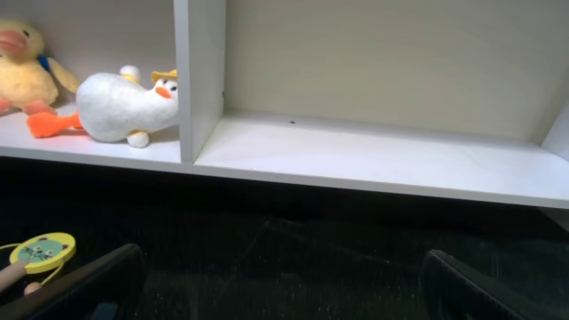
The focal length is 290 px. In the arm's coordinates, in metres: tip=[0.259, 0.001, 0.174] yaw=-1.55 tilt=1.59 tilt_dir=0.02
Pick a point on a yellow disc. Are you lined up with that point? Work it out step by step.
Yellow disc: at (48, 249)
Spot straight below the gripper: below the picture
Error right in the picture ≈ -0.219 m
Error up in the picture ≈ 0.136 m
Picture right, in the arm's axes = (cos(yaw), sin(yaw)) = (cos(-1.55), sin(-1.55)) = (0.021, -1.000)
Picture up, in the arm's axes = (-sin(yaw), cos(yaw)) = (1.000, 0.021)
Move = error right × picture right + error up × picture up = -0.219 × (0.021, -1.000) + 0.136 × (1.000, 0.021) = (0.131, 0.222) m
Target = tip + move = (0.259, 0.001) + (0.131, 0.222) = (0.390, 0.223) m
Distance to move = √(0.131² + 0.222²) = 0.258 m
Lined up (within 0.02 m)? 0.258 ≥ 0.02, so no
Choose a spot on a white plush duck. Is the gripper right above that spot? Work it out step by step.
White plush duck: at (125, 111)
Spot straight below the gripper: below the picture
Error right in the picture ≈ -0.165 m
Error up in the picture ≈ 0.215 m
Picture right, in the arm's axes = (cos(yaw), sin(yaw)) = (cos(-1.55), sin(-1.55)) = (0.021, -1.000)
Picture up, in the arm's axes = (-sin(yaw), cos(yaw)) = (1.000, 0.021)
Move = error right × picture right + error up × picture up = -0.165 × (0.021, -1.000) + 0.215 × (1.000, 0.021) = (0.212, 0.170) m
Target = tip + move = (0.259, 0.001) + (0.212, 0.170) = (0.471, 0.171) m
Distance to move = √(0.212² + 0.170²) = 0.272 m
Lined up (within 0.02 m)? 0.272 ≥ 0.02, so no
